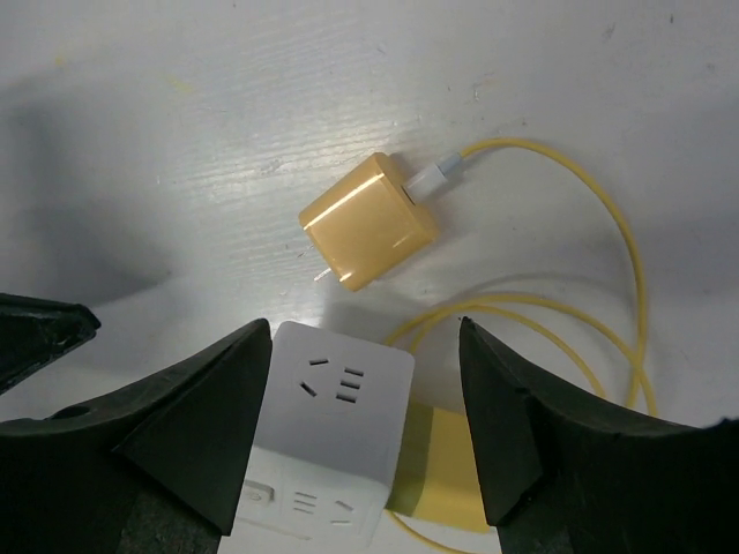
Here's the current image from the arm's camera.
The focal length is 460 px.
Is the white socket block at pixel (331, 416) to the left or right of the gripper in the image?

left

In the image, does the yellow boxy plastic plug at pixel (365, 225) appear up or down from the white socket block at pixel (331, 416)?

up

